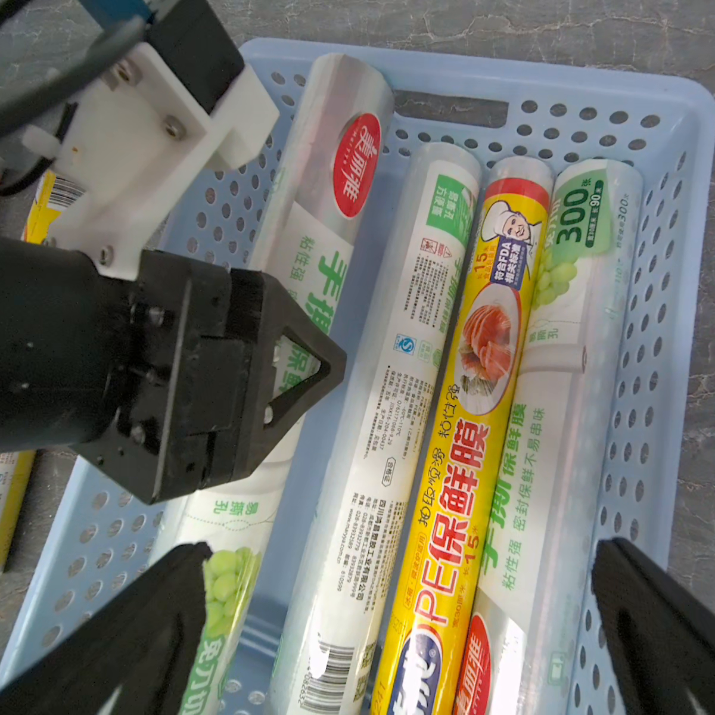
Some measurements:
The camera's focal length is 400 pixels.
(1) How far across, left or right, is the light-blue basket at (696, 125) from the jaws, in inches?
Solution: right: 5.4
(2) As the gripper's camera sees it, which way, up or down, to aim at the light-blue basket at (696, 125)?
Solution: up
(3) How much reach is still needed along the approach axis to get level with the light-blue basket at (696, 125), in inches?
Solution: 5.9
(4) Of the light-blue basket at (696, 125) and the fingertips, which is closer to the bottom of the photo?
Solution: the fingertips
